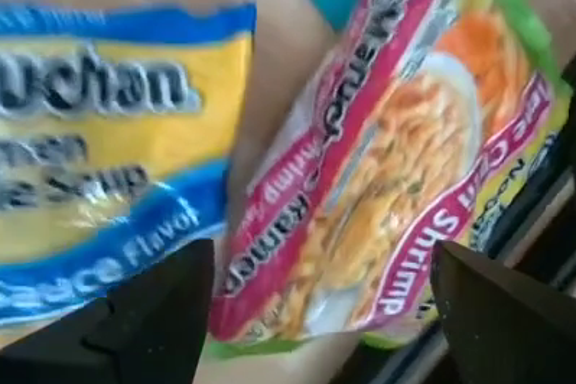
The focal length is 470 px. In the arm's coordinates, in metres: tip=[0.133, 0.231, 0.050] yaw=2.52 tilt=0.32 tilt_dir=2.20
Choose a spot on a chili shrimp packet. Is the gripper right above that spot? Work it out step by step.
Chili shrimp packet: pixel (396, 162)
Spot straight below the gripper: (277, 187)
Offset right in the picture: about 0.030 m
Offset up in the picture: about 0.011 m
Picture right, in the arm's axes = (cos(yaw), sin(yaw)) = (cos(2.52), sin(2.52)) = (-0.813, 0.582)
Picture up, in the arm's axes = (-sin(yaw), cos(yaw)) = (-0.582, -0.813)
Move = offset right * picture right + offset up * picture up = 0.030 * (-0.813, 0.582) + 0.011 * (-0.582, -0.813) = (-0.031, 0.009) m
Goal = tip + move = (0.133, 0.231) + (-0.031, 0.009) = (0.102, 0.240) m
Distance to move = sqrt((-0.031)^2 + 0.009^2) = 0.032 m
Lined up (within 0.02 m)? 0.032 >= 0.02, so no
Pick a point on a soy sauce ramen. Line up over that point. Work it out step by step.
Soy sauce ramen: pixel (7, 162)
Spot straight below the gripper: (277, 187)
Offset right in the picture: about -0.068 m
Offset up in the picture: about 0.020 m
Picture right, in the arm's axes = (cos(yaw), sin(yaw)) = (cos(2.52), sin(2.52)) = (-0.813, 0.582)
Picture up, in the arm's axes = (-sin(yaw), cos(yaw)) = (-0.582, -0.813)
Move = offset right * picture right + offset up * picture up = -0.068 * (-0.813, 0.582) + 0.020 * (-0.582, -0.813) = (0.044, -0.056) m
Goal = tip + move = (0.133, 0.231) + (0.044, -0.056) = (0.177, 0.175) m
Distance to move = sqrt(0.044^2 + (-0.056)^2) = 0.071 m
Lined up before moving (within 0.02 m)? 0.071 >= 0.02, so no
